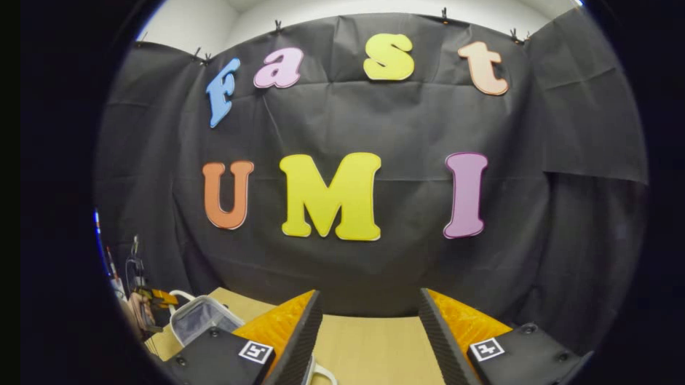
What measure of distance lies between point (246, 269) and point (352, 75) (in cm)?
95.3

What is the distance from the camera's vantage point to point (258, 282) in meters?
0.888

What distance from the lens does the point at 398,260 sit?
74.9 cm

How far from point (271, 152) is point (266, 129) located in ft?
0.361

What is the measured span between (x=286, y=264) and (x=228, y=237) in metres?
0.299

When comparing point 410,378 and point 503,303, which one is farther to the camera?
point 503,303

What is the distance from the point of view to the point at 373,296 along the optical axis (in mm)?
781

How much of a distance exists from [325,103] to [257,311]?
91.9cm

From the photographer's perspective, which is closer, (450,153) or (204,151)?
(450,153)

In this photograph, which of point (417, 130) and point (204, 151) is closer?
point (417, 130)

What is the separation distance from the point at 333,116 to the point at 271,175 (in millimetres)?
328

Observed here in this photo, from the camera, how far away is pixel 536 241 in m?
0.674

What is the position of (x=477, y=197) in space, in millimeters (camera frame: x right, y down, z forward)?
(437, 11, 689)

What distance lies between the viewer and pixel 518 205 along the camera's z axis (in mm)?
687

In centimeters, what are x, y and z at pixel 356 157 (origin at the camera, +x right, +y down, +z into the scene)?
(4.4, -12.9, 76.3)

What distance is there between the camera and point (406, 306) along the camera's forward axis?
0.757 m

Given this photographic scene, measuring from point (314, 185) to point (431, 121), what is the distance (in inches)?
17.99

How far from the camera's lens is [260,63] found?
862 millimetres

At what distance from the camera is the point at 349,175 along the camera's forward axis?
76.9 cm

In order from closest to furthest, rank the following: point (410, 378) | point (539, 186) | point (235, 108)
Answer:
1. point (410, 378)
2. point (539, 186)
3. point (235, 108)

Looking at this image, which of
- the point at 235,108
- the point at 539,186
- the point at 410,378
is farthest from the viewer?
the point at 235,108

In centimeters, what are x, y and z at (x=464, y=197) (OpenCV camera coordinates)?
(39.0, 1.2, 69.6)

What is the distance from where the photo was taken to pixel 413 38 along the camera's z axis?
2.336 ft
